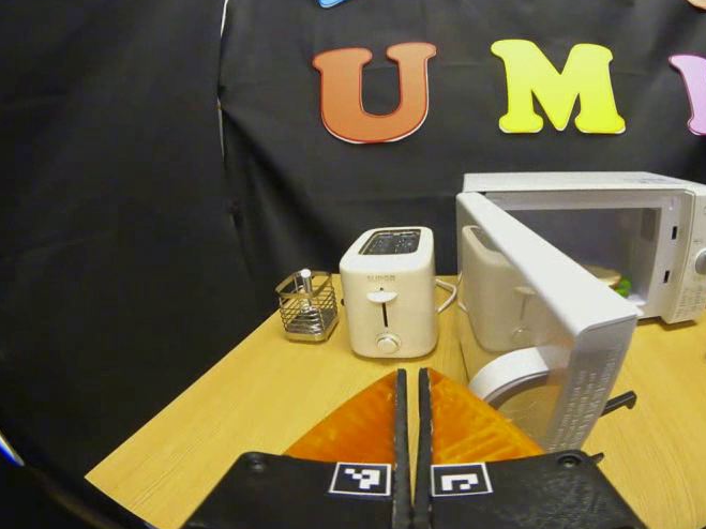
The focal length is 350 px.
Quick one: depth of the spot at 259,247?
0.870 m

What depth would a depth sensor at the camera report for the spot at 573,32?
0.528 m

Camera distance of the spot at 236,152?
0.776 m

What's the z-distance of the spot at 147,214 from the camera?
0.622 m

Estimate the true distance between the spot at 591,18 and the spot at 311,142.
0.839 m

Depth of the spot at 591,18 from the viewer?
0.492 m

